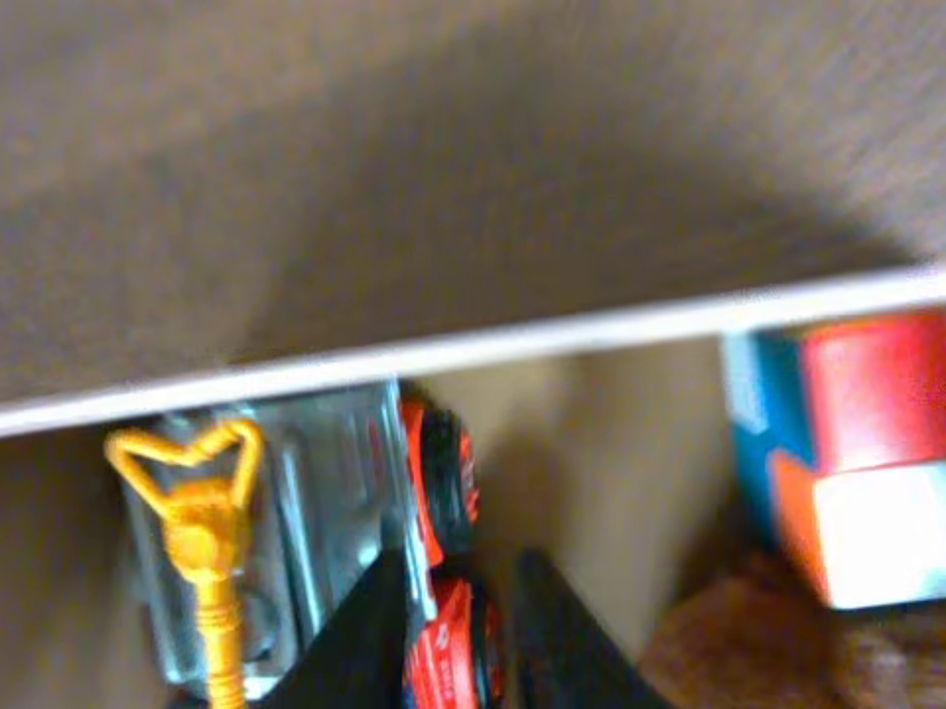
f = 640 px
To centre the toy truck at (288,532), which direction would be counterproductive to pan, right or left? Right
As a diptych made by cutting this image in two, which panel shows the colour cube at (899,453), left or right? Right
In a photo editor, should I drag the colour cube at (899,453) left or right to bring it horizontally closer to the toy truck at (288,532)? Left
